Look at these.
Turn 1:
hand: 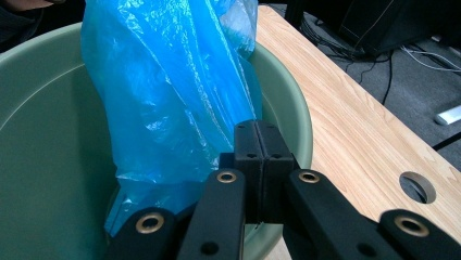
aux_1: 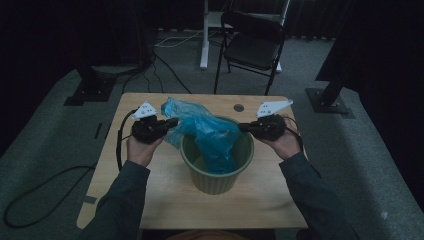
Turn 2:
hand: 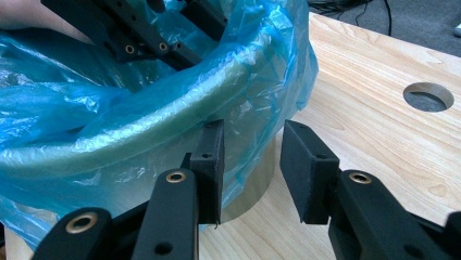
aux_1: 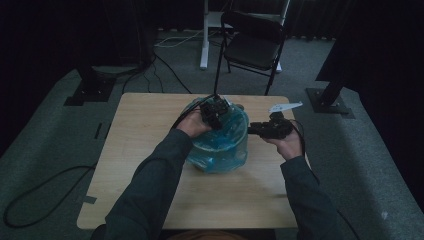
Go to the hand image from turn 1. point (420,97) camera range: 138.1 centimetres
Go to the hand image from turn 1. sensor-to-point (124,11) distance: 11.4 centimetres
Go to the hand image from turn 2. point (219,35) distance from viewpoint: 20.1 centimetres
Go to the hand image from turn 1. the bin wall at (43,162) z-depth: 19.2 centimetres
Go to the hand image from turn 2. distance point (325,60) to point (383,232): 36.0 centimetres
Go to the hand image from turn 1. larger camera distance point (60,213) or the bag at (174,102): point (60,213)
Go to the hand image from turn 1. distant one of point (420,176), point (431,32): point (431,32)
